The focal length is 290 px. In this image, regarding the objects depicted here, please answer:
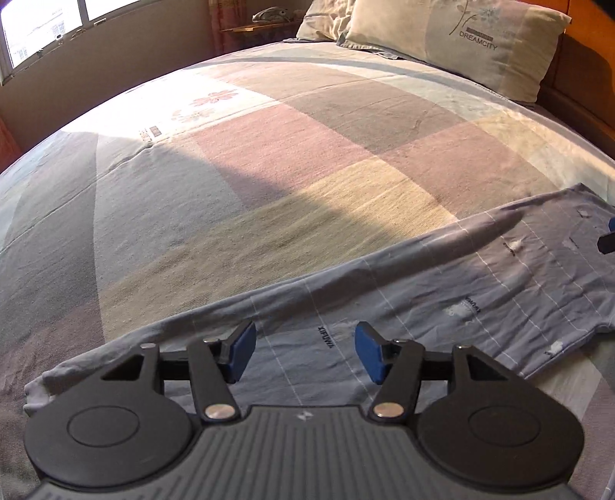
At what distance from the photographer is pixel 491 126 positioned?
1.323 feet

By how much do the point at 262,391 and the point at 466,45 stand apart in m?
0.864

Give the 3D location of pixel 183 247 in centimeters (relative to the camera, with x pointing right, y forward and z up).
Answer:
(-11.5, 25.5, 1.1)

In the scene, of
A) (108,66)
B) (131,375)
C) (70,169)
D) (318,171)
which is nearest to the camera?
(131,375)

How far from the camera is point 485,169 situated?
0.314 m

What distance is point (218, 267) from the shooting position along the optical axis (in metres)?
0.240

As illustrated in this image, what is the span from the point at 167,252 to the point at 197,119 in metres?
0.324

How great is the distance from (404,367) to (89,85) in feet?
7.268

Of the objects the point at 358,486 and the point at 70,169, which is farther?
the point at 70,169

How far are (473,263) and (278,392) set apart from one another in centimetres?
19.7

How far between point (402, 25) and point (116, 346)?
3.188ft

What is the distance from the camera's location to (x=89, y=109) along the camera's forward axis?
51.97 inches

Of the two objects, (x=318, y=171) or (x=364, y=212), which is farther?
(x=318, y=171)

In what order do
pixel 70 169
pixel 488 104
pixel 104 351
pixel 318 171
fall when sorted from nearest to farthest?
pixel 104 351 → pixel 318 171 → pixel 70 169 → pixel 488 104

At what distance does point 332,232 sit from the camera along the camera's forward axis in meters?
0.259

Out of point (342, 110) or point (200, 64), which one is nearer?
point (342, 110)

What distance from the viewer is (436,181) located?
297 millimetres

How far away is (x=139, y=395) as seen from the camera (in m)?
0.063

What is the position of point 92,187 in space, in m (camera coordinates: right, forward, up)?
(-0.332, 0.347, 0.112)

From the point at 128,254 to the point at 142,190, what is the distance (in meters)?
0.111

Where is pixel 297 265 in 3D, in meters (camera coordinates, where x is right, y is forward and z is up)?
(-0.006, 0.239, -0.005)

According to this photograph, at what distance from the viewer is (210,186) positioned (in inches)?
12.23

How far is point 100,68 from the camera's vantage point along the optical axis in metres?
1.209
